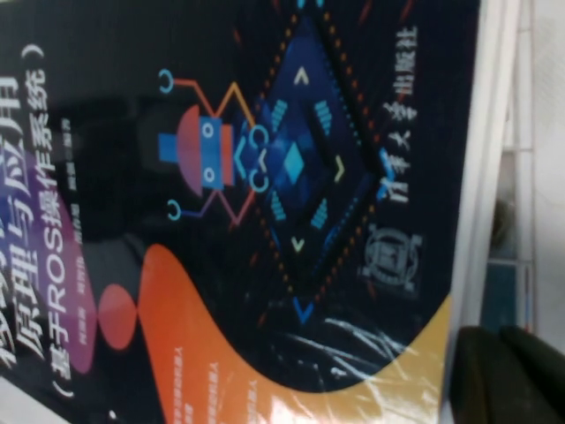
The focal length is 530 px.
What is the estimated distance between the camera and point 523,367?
9.6cm

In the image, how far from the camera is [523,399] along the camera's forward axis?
86 mm

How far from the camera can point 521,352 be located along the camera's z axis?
0.334 feet

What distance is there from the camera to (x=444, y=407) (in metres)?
0.12
